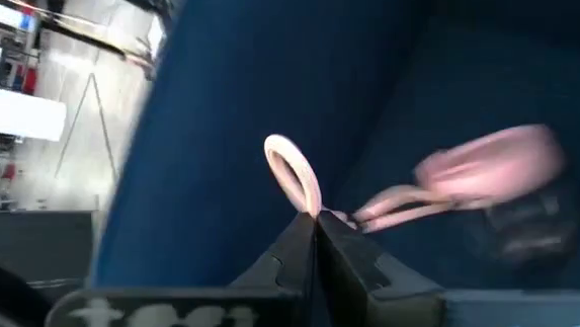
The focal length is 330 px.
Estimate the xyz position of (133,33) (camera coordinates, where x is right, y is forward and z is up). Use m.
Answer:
(-1.384, 2.875, 1.141)

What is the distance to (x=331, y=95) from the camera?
0.987 ft

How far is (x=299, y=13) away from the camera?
0.771 feet

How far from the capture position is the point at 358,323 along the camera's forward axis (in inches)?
2.54

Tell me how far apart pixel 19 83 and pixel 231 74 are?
4.545 metres

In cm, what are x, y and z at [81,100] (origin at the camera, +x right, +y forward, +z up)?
(-226.2, 351.8, 68.0)

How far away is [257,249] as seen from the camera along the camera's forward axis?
0.315 meters

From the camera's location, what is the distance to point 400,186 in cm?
36.4

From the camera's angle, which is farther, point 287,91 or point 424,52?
point 424,52

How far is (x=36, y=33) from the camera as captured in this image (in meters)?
2.190

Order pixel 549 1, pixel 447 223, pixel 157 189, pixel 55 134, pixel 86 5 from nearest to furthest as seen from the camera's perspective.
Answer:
pixel 157 189, pixel 549 1, pixel 447 223, pixel 86 5, pixel 55 134

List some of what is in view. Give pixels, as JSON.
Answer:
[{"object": "pink roll", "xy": [488, 166]}]

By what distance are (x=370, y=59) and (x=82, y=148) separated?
3.806m

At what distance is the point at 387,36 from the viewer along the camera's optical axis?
31.1cm

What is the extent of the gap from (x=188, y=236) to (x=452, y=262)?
0.255m

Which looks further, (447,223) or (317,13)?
(447,223)

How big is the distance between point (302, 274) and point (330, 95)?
0.829 ft

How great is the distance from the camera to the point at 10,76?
3.512 m
